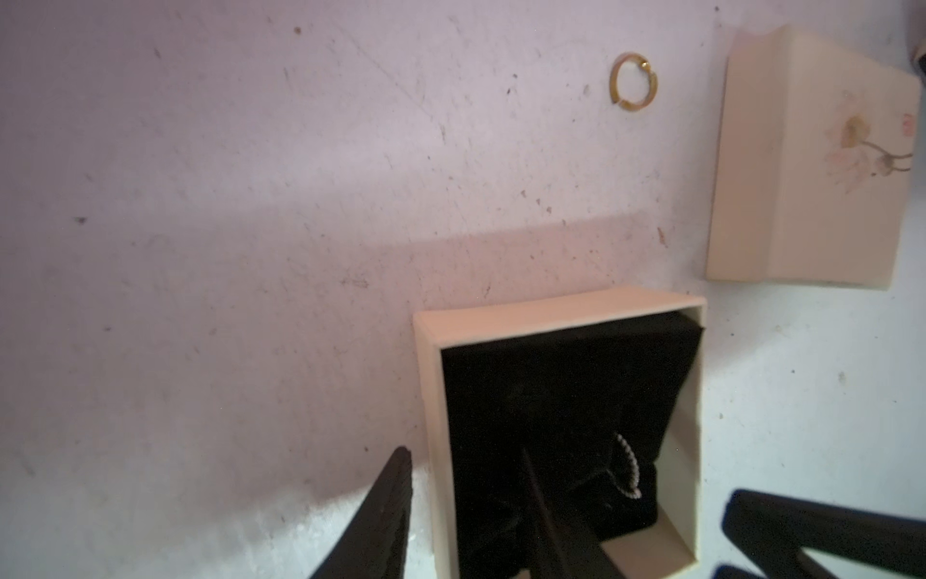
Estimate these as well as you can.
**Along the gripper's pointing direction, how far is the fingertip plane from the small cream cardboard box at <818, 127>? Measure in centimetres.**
7.1 centimetres

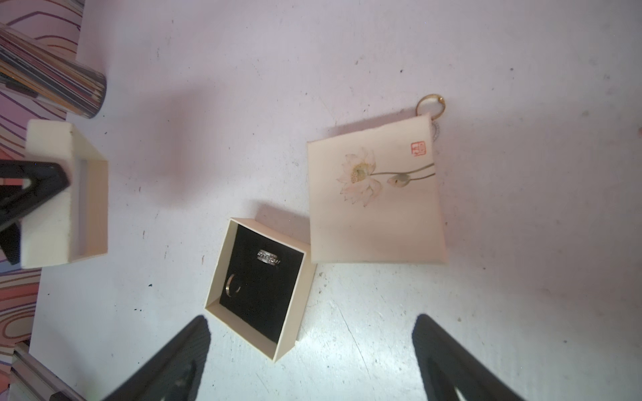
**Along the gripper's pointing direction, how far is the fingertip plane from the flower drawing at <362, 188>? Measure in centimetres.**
8.5 centimetres

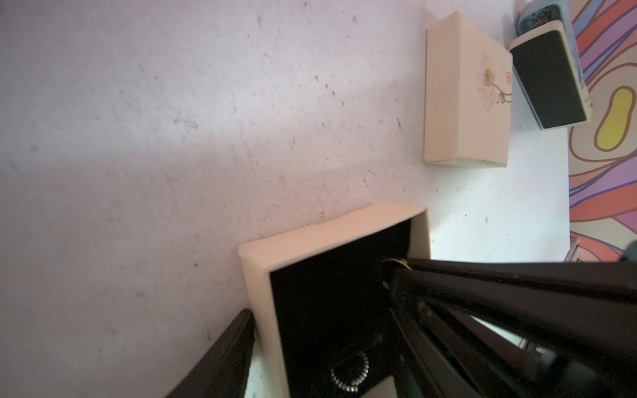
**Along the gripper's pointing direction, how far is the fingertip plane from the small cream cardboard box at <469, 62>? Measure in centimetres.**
10.4 centimetres

